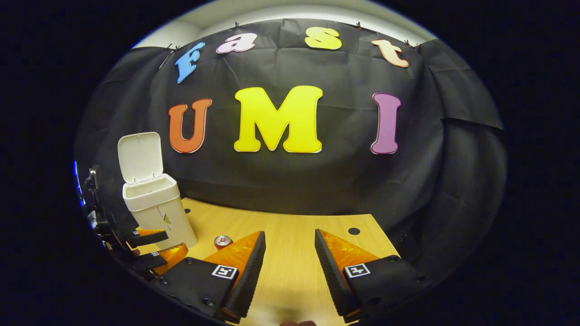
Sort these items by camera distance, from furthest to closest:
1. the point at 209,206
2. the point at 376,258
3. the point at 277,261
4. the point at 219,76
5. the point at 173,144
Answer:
1. the point at 209,206
2. the point at 173,144
3. the point at 219,76
4. the point at 277,261
5. the point at 376,258

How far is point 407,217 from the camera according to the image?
0.577 meters

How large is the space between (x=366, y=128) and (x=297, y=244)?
561mm

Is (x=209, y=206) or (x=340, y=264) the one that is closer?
(x=340, y=264)

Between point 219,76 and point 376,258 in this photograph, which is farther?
point 219,76

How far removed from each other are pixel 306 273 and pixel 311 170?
0.425 metres

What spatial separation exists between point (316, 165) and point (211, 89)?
58.8cm

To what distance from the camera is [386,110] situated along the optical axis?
1.445ft

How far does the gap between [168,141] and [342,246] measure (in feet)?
2.801

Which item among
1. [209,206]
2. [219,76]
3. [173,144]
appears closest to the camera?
[219,76]

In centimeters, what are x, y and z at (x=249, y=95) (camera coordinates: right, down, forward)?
(-15.6, -31.0, 47.0)

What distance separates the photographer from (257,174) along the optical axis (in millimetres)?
582

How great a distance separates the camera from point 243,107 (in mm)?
486

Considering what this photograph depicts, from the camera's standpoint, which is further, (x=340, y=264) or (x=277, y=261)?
(x=277, y=261)

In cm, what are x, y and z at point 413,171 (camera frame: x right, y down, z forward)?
(58.5, 2.2, 50.1)

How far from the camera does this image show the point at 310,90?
45.2cm

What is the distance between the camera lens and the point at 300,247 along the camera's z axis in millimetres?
463

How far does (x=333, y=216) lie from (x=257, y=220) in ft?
1.219

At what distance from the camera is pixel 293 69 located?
435mm

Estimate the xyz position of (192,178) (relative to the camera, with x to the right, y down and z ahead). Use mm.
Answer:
(-499, 61, 615)

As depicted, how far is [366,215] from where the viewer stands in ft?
2.127

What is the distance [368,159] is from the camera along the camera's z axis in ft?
1.690

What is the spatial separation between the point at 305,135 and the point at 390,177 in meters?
0.429
